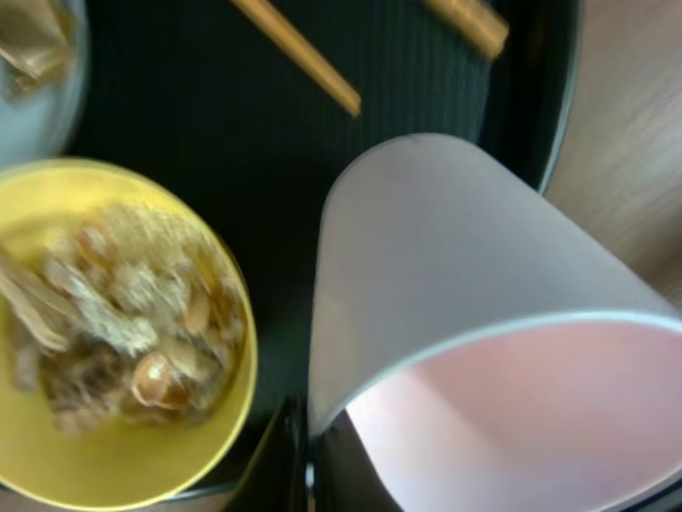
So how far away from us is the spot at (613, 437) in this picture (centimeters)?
11.4
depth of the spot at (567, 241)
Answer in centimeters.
10.2
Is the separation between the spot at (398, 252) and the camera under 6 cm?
no
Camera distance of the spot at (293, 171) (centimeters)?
18.6
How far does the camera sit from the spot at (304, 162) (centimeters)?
18.6
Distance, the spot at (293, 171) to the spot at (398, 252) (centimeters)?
9.7
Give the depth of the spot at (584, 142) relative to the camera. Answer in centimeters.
18.6
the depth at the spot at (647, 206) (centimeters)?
18.9
